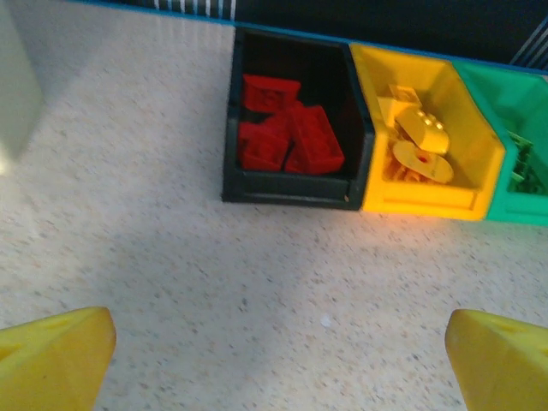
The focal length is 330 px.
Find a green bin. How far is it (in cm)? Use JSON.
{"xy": [510, 98], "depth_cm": 40.0}
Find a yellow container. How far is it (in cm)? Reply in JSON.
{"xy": [474, 156], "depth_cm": 31.2}
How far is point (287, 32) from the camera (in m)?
0.514
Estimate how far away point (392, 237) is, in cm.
31.2
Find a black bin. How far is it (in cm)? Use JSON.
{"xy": [322, 64], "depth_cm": 35.7}
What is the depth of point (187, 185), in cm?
30.4
